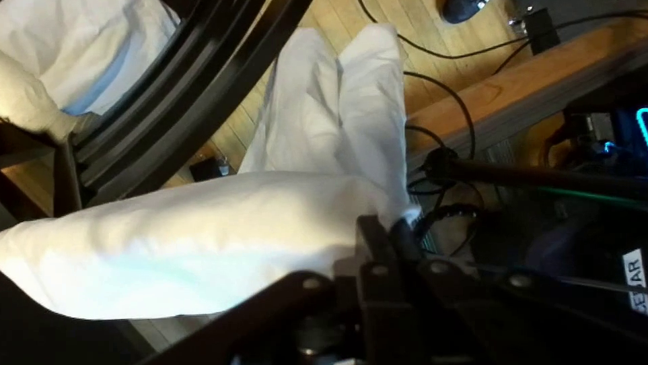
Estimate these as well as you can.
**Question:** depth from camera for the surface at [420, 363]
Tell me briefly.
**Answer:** From where the picture was taken, the surface at [420, 363] is about 87 millimetres away.

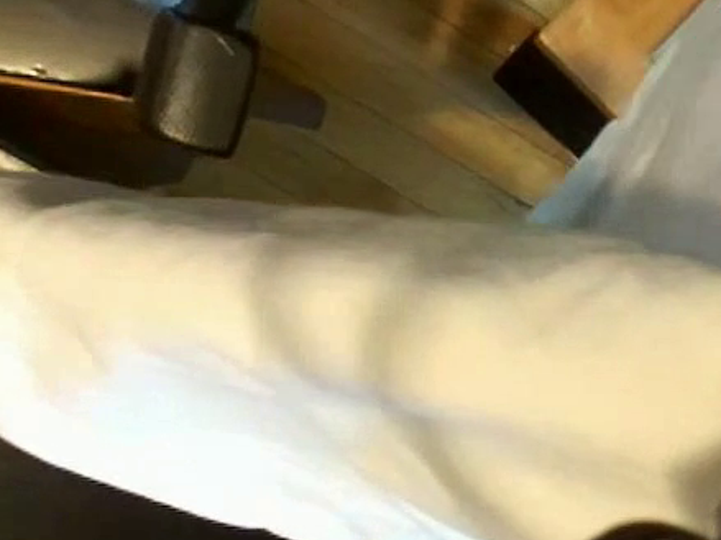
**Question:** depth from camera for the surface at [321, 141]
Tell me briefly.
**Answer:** From where the picture was taken, the surface at [321, 141] is about 1441 millimetres away.

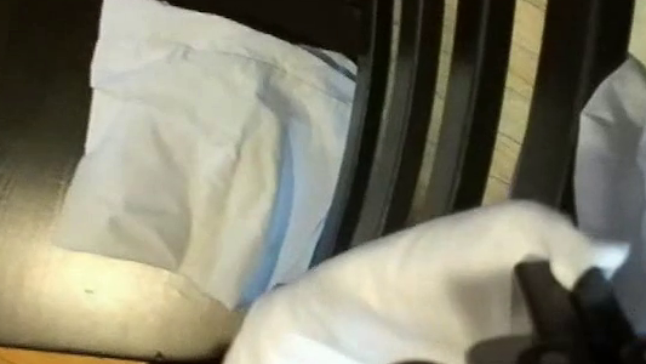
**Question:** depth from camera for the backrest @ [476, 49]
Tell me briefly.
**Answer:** From where the picture was taken, the backrest @ [476, 49] is about 472 millimetres away.

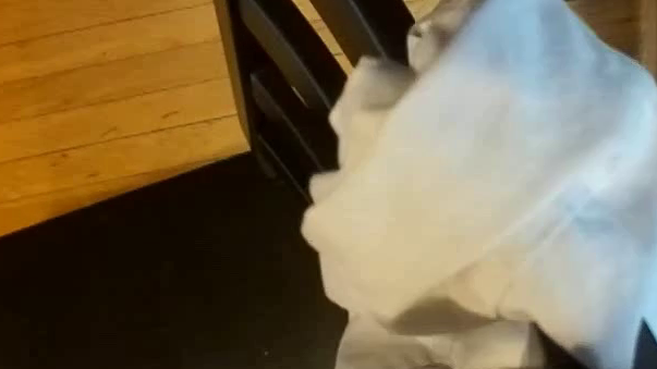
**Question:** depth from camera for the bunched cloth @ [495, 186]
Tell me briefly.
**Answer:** From where the picture was taken, the bunched cloth @ [495, 186] is about 145 millimetres away.

